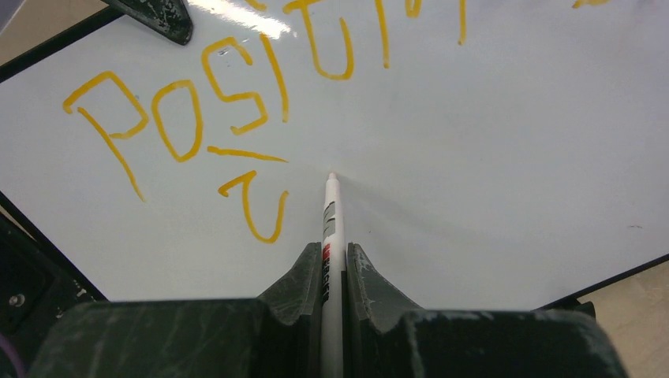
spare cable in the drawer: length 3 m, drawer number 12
(1) For the white marker at (330,237) and the spot at (246,198), whose distance to the camera is larger?
Solution: the spot at (246,198)
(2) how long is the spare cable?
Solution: The spare cable is 3 m long.
(3) what is distance between the point at (176,231) and the white marker at (330,237)
Solution: 11.8 cm
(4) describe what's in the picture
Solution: A black gripper holds a white marker up to a white board that has yellow-orange handwritten letters on it.
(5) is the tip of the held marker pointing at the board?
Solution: Yes, it is.
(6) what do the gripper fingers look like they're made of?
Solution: They look like black plastic or rubber.
